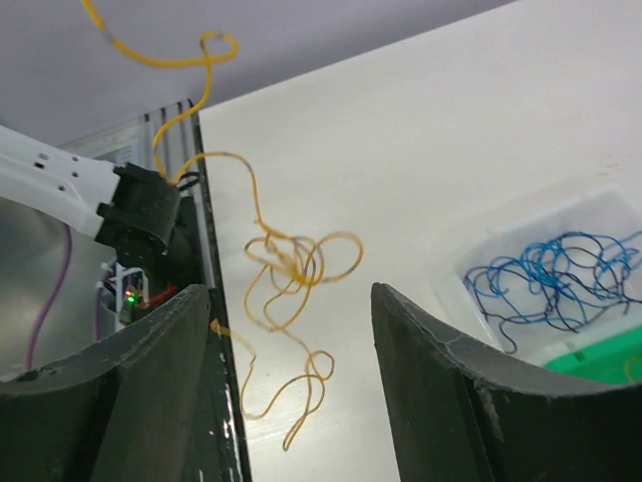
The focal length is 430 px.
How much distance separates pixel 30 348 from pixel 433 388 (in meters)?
0.577

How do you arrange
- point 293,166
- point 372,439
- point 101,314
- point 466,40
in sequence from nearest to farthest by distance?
1. point 372,439
2. point 101,314
3. point 293,166
4. point 466,40

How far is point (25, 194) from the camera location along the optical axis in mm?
370

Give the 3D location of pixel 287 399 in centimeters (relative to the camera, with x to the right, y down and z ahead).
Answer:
(-3.4, 15.7, 42.8)

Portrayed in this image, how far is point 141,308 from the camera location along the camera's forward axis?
1.629 ft

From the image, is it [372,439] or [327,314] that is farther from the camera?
[327,314]

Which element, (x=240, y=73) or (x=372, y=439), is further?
(x=240, y=73)

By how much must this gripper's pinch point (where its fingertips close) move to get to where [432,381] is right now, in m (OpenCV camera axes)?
(0.034, 0.010, -0.063)

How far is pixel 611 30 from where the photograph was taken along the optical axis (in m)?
0.607

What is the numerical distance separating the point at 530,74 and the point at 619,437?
2.130 feet

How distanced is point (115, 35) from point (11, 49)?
0.463 ft

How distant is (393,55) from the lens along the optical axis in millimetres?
664

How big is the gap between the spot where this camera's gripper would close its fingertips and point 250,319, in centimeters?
34.5

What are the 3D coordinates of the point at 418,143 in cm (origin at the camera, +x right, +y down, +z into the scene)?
(12.5, -12.5, 56.6)

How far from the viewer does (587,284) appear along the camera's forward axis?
0.427 m

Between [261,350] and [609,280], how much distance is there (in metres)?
0.346

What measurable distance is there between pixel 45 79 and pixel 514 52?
67.6 cm

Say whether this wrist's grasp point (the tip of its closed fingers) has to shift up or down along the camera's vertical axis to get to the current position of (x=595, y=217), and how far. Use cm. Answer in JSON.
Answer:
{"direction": "up", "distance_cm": 3.9}

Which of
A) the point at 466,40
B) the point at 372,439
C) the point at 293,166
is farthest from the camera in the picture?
the point at 466,40

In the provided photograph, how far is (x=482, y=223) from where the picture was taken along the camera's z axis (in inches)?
19.34

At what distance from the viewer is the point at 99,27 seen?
577 mm

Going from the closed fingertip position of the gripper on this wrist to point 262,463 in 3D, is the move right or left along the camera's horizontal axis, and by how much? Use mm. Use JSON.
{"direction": "left", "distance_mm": 44}

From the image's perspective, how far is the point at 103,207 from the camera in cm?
39.1

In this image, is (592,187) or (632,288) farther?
(592,187)

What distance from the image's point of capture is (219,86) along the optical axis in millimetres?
707

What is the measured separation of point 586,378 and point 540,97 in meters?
0.366

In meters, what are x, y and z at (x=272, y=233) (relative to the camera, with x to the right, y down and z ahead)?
(-0.061, -0.009, 0.534)
